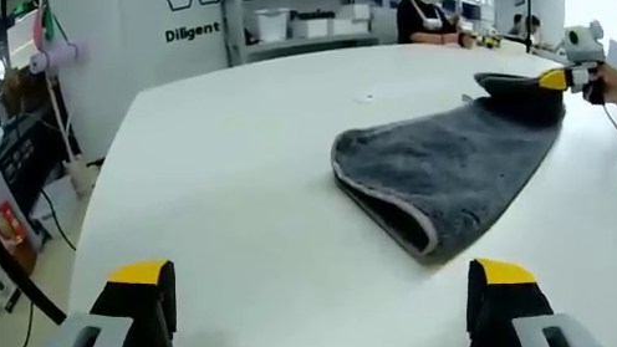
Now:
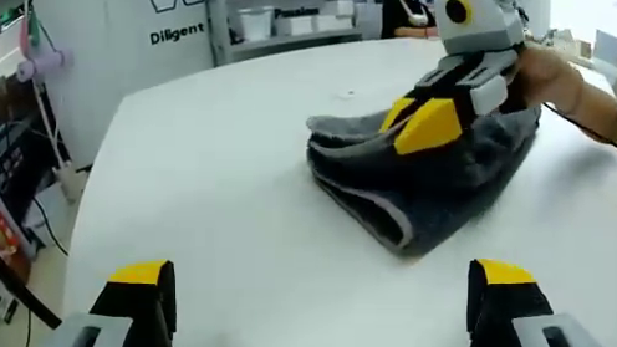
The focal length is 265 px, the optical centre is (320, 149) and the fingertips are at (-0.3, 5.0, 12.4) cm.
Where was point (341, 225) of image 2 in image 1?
[362, 230]
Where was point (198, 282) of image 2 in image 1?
[203, 281]
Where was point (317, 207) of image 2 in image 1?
[338, 211]
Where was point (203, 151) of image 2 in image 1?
[219, 150]
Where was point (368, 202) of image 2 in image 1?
[393, 207]
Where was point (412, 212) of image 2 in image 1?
[437, 217]
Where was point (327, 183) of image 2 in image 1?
[351, 188]
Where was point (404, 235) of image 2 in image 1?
[430, 241]
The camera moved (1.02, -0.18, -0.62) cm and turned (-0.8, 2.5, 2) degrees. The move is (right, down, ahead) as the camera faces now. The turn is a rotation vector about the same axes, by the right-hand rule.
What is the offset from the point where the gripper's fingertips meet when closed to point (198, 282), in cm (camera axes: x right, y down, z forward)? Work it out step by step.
Match in image 1: (203, 281)
Lens distortion: too large to triangulate
Depth by eye ≈ 16.0 cm
Right of the camera ≈ -8.9 cm
Down from the camera ≈ 9.7 cm
Offset = (right, down, depth) - fingertips = (-8.9, 9.7, 16.0) - (-0.3, 5.0, 12.4) = (-8.6, 4.7, 3.6) cm
Would closing now pinch that exact spot? no
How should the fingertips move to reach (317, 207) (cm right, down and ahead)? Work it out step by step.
Match in image 1: (338, 211)
Lens distortion: too large to triangulate
Depth by eye ≈ 23.1 cm
Right of the camera = (x - centre x) * depth / focal length = (317 - 320) * 23.1 / 265 = -0.3 cm
Down from the camera = (y - centre y) * depth / focal length = (207 - 149) * 23.1 / 265 = 5.1 cm
Offset = (right, down, depth) - fingertips = (-0.3, 5.1, 23.1) - (-0.3, 5.0, 12.4) = (0.0, 0.1, 10.7) cm
Would closing now pinch that exact spot? no
